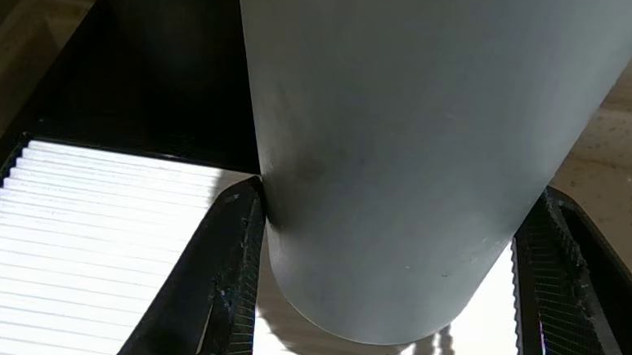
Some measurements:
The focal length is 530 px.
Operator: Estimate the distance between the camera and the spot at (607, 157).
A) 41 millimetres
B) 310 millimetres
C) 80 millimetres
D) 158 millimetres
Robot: B)
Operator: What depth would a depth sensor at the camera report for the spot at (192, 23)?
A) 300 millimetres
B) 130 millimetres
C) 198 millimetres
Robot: C)
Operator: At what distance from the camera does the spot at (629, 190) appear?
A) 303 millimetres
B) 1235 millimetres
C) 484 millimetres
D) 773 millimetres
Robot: A)
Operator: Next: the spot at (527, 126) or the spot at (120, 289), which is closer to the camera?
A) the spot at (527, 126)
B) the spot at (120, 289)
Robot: A)
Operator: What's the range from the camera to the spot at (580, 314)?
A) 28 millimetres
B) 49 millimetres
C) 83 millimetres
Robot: C)
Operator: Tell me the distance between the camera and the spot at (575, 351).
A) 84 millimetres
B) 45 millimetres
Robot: A)
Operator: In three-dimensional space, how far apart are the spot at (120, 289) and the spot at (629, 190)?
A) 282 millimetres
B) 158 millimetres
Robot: A)
